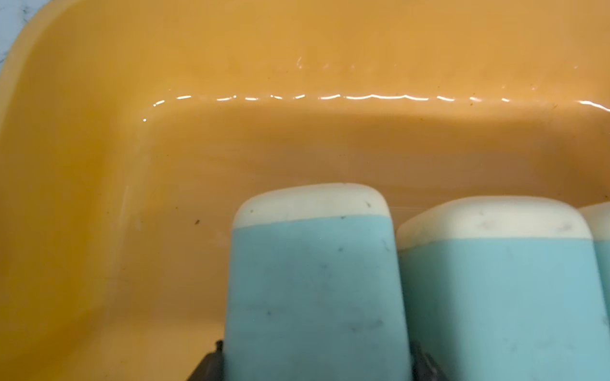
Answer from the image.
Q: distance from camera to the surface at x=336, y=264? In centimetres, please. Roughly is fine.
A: Around 9cm.
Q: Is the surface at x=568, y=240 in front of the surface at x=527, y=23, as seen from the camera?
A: Yes.
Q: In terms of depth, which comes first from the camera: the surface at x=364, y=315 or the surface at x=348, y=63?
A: The surface at x=364, y=315.
